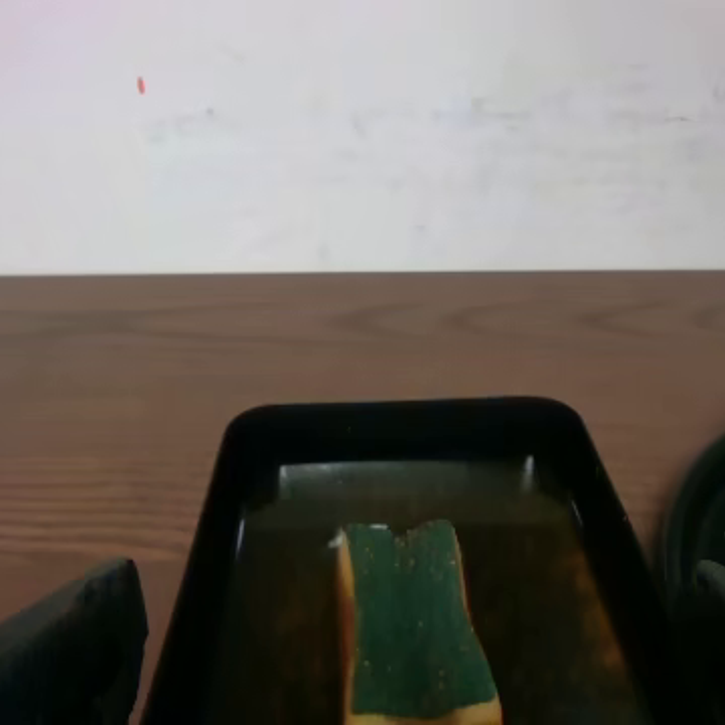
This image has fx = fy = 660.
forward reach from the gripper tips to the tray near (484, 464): 0.236 metres
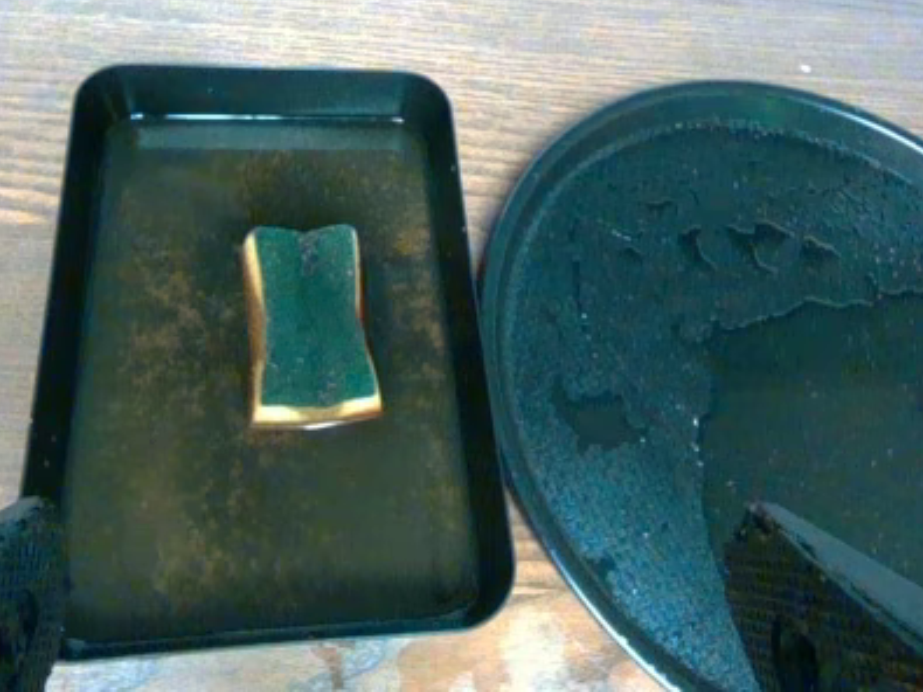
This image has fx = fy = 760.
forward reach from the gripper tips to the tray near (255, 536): 0.166 metres
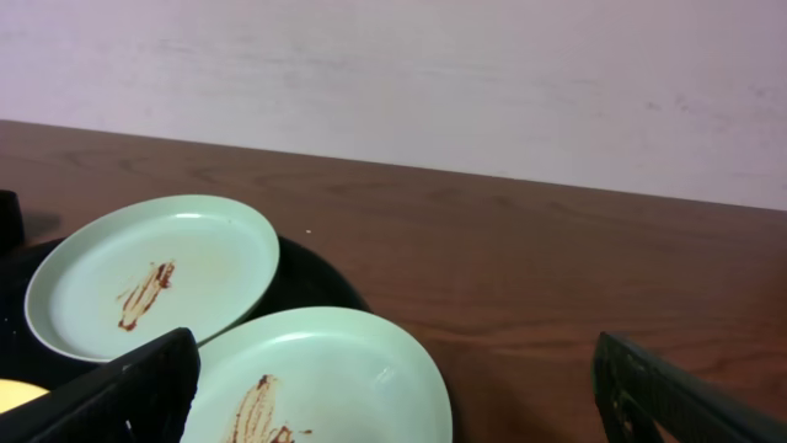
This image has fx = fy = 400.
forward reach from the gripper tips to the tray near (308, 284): 0.227 metres
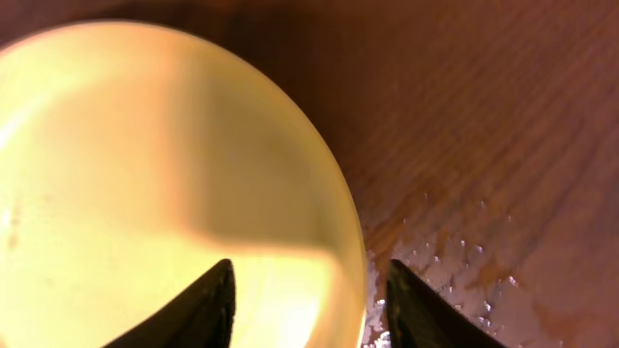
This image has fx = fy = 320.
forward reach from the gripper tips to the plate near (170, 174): 0.049 metres
